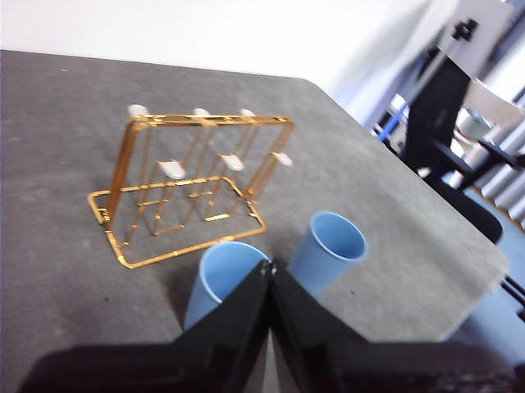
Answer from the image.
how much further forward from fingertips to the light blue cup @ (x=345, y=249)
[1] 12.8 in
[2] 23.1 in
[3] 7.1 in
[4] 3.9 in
[1] 12.8 in
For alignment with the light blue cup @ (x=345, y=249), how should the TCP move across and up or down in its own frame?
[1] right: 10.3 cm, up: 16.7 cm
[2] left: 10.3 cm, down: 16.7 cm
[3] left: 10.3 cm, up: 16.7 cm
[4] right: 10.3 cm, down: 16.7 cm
[4] right: 10.3 cm, down: 16.7 cm
